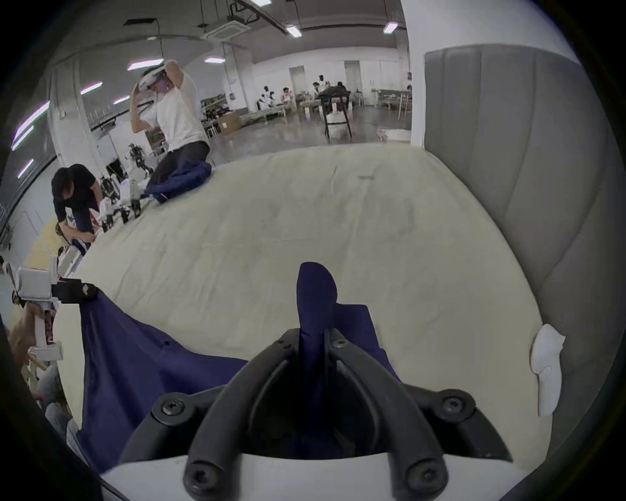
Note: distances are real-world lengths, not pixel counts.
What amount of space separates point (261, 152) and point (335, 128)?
116.1cm

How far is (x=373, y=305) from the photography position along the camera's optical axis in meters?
0.210

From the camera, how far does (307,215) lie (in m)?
0.347

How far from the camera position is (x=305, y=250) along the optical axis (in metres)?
0.286

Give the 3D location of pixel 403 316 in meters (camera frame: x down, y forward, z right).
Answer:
(0.077, 0.193, 0.106)

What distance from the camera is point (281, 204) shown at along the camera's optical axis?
0.385 meters

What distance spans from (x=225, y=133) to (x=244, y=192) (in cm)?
768.7

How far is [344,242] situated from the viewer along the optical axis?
0.937 feet

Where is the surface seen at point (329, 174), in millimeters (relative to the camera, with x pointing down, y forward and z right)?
(-199, 454, 43)

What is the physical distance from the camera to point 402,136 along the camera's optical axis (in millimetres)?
2203

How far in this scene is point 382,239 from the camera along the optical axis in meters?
0.277

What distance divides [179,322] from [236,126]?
8010 mm

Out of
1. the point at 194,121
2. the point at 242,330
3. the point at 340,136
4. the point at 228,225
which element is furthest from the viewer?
the point at 340,136

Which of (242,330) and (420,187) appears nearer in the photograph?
(242,330)

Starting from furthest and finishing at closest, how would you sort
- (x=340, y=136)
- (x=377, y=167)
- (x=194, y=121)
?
(x=340, y=136), (x=194, y=121), (x=377, y=167)

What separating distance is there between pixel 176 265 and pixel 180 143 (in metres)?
1.171

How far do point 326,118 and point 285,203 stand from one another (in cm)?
258.5

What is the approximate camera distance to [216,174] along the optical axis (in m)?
0.646

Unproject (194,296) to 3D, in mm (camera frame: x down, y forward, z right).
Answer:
(72, 255, -191)

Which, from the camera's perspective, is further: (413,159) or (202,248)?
(413,159)

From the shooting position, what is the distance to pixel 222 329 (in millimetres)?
212

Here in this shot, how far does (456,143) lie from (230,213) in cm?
61.7

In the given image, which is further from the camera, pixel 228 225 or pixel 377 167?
pixel 377 167
